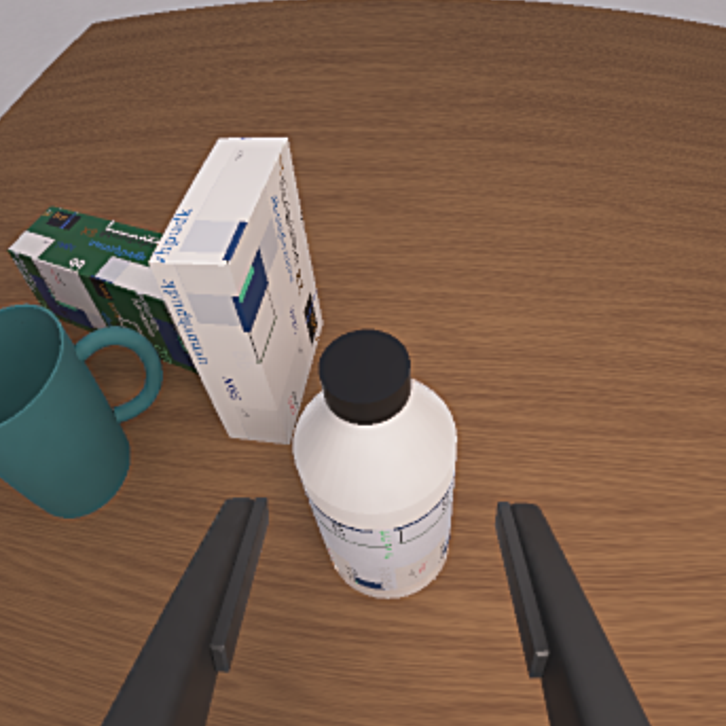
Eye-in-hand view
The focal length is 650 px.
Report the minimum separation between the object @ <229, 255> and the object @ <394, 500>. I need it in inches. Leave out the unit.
2.0
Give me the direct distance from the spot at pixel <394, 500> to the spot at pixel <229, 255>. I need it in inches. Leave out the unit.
4.7
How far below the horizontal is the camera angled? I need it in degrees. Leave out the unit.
53
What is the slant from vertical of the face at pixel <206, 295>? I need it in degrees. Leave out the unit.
0
